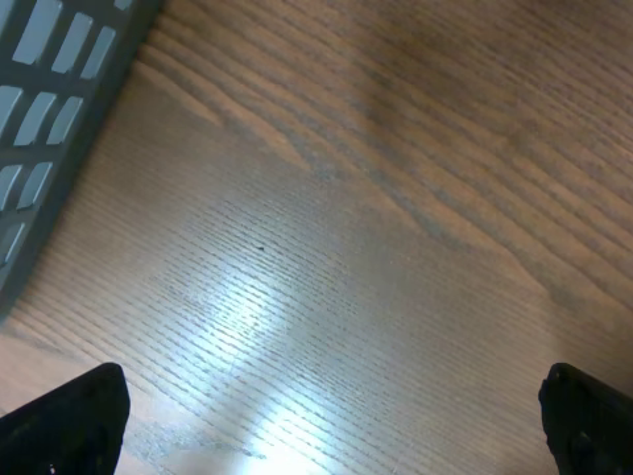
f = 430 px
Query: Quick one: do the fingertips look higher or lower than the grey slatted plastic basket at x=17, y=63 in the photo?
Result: In the photo, the fingertips appear lower than the grey slatted plastic basket at x=17, y=63.
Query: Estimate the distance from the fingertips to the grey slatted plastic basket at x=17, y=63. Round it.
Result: The grey slatted plastic basket at x=17, y=63 is located 16 centimetres from the end effector's fingertips.
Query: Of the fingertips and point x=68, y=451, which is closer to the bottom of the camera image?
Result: Point x=68, y=451 is nearer the bottom of the camera image than the fingertips.
